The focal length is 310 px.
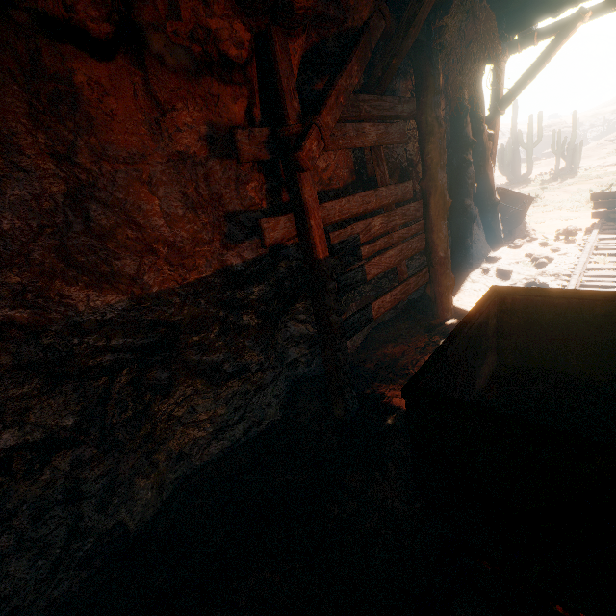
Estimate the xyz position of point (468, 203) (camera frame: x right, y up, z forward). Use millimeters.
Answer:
(3055, 1991, 5871)

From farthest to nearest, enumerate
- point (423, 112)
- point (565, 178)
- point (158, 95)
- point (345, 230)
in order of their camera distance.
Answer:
point (565, 178) > point (423, 112) > point (345, 230) > point (158, 95)

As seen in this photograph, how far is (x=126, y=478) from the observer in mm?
2707

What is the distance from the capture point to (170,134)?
7.63 ft

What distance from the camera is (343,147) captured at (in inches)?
127

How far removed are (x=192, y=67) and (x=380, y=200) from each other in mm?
2357

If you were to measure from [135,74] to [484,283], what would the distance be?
6197 millimetres

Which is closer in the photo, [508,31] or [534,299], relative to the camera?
[534,299]

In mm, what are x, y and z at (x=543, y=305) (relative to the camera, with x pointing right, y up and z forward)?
(1710, 17, 2238)

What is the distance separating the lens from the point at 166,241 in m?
2.46

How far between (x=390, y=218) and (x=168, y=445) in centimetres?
366

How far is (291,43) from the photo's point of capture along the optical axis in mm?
2418

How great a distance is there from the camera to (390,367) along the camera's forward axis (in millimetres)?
4336

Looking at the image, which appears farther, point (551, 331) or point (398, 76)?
point (398, 76)

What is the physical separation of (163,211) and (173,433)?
2.20m

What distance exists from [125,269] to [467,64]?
4.62 m

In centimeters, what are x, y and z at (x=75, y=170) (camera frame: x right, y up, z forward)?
(-155, 91, 205)

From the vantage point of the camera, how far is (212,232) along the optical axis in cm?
278

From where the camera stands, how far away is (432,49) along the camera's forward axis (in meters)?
3.80

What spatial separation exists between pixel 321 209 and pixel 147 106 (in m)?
1.63

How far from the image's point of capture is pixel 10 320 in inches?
79.6

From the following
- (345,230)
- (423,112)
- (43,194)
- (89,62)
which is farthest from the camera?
(423,112)

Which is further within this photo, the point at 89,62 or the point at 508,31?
the point at 508,31
